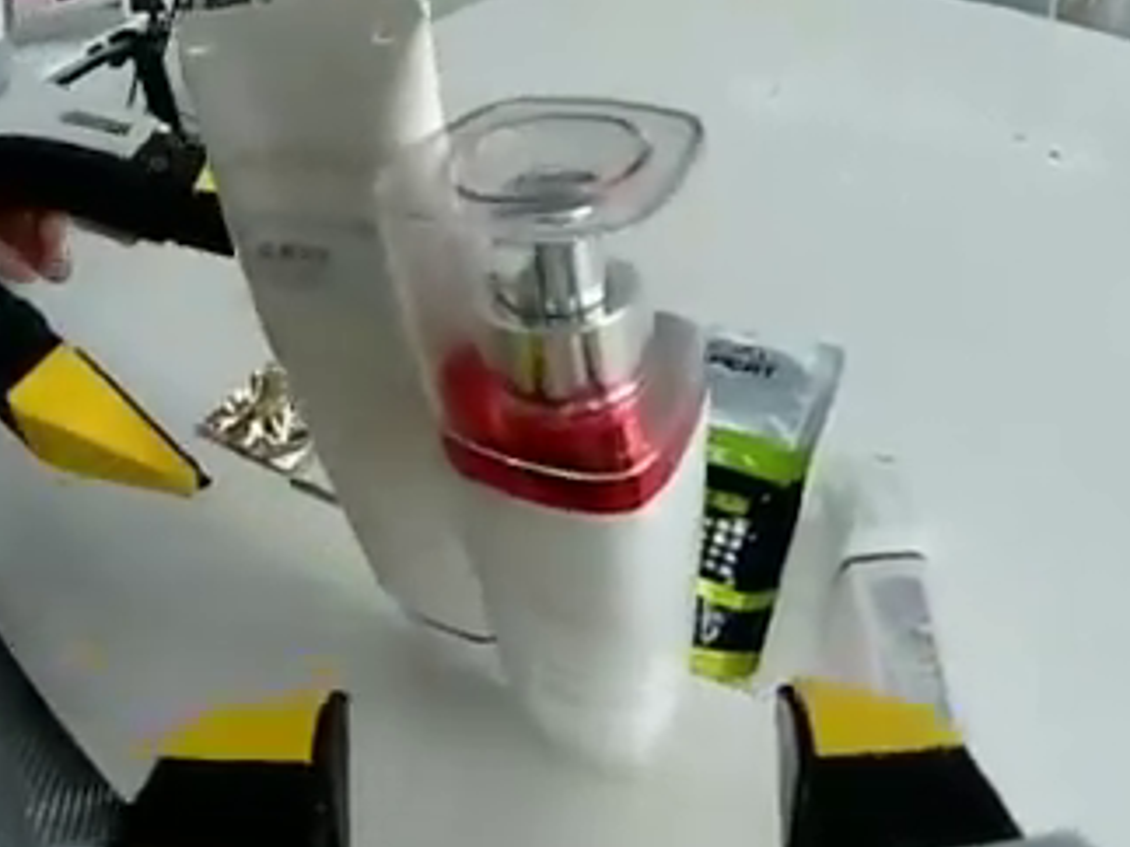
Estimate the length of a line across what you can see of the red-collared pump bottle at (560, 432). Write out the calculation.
Real span ≈ 3.9 cm
Opposite edges: (442, 434), (700, 430)
Span in pixels = √((700 − 442)² + (434 − 430)²) = 258 px
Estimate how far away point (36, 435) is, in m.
0.134
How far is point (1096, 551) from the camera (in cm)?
20.6
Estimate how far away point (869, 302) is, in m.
0.325
